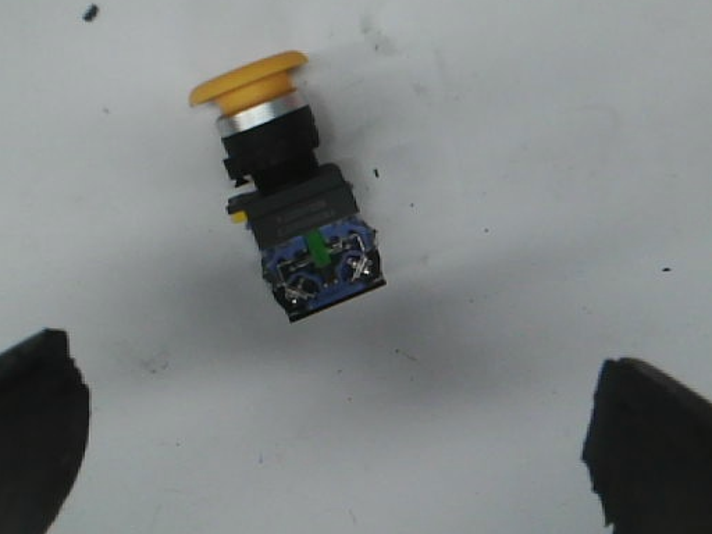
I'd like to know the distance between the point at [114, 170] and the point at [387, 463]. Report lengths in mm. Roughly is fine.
Approx. 135 millimetres.
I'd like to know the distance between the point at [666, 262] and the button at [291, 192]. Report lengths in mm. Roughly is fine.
Approx. 137 millimetres.
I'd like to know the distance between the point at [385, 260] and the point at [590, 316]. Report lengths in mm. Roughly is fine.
Approx. 76 millimetres.
